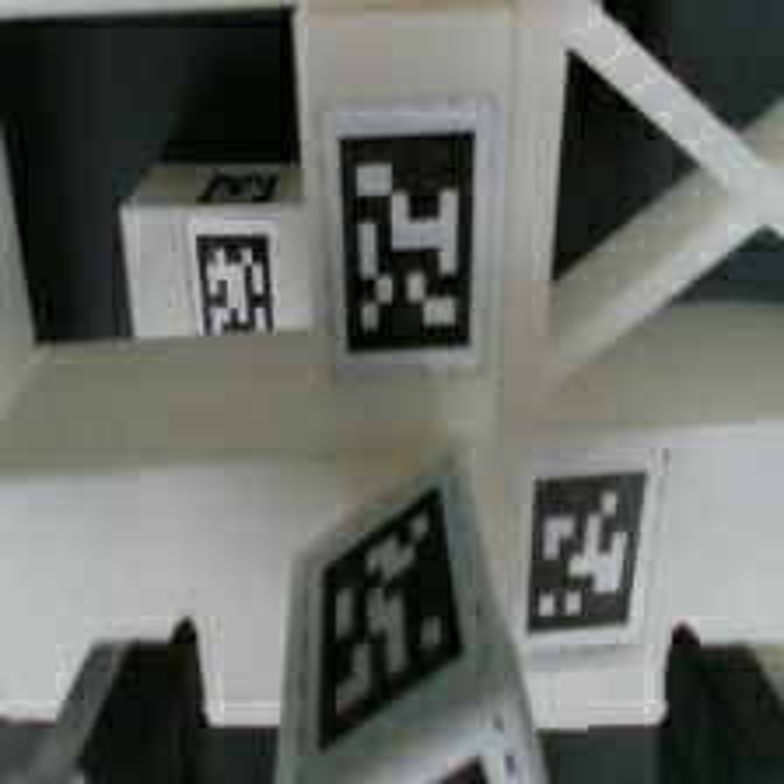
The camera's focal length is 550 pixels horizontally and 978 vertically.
1. For a 0.05 m opening, is the black-and-white square tag @ <407, 197> narrow enough?
Yes
2. Along the viewing direction, how far away is the small tagged block @ <400, 666>? Give it in m.
Approximately 0.072 m
